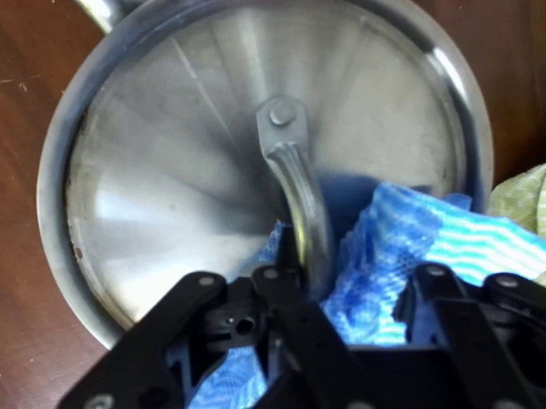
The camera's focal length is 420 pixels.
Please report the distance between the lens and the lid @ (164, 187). Depth: 163 millimetres.
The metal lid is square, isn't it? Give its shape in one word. Round
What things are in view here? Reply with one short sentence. There is a metal lid with a handle, blue cloth, a bit of pale greenish cloth, a black gripper and a brown surface.
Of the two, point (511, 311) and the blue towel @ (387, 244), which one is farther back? The blue towel @ (387, 244), it's more distant.
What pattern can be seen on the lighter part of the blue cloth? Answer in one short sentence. It has light blue and white stripes.
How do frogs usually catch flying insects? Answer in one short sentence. They usually flick out a sticky tongue to grab them.
